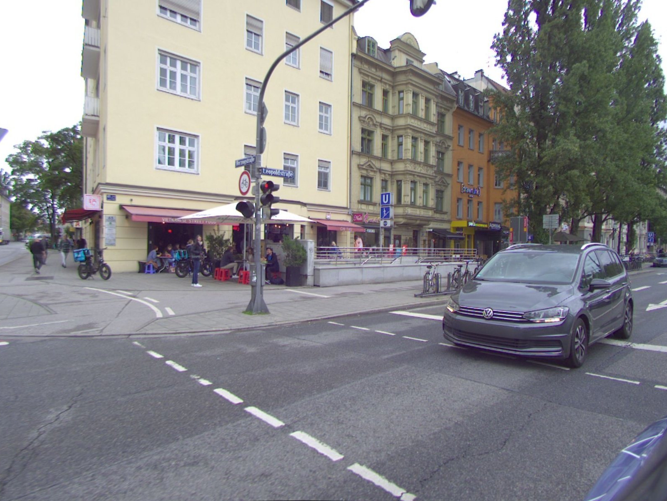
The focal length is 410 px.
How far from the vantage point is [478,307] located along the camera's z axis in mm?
6021

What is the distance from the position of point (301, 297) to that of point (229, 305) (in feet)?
7.96

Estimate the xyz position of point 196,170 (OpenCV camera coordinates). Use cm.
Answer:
(-712, -397, 2094)

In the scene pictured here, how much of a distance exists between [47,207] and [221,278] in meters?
54.5

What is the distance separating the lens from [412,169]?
105ft

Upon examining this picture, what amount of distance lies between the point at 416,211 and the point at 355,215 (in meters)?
6.04

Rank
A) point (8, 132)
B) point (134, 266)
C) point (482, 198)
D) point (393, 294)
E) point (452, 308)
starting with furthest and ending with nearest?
point (482, 198), point (134, 266), point (393, 294), point (8, 132), point (452, 308)

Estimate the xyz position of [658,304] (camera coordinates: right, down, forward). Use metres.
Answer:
(9.12, 1.46, 12.40)

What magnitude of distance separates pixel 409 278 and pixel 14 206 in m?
59.2

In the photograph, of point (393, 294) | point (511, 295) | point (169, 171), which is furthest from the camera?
point (169, 171)

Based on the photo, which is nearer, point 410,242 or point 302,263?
point 302,263

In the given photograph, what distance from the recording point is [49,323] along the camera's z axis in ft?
24.6

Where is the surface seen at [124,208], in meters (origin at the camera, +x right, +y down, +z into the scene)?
(-9.60, -1.83, 18.27)

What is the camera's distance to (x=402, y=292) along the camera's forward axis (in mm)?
13878

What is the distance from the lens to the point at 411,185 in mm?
32283

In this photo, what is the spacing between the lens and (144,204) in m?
18.9

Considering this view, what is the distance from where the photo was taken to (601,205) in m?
39.2

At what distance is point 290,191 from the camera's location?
25.3 meters

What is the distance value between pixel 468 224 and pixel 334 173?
16210mm

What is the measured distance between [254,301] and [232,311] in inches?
22.7

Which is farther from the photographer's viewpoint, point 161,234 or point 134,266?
point 161,234

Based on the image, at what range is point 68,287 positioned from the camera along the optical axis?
1284cm

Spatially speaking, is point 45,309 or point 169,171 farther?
point 169,171
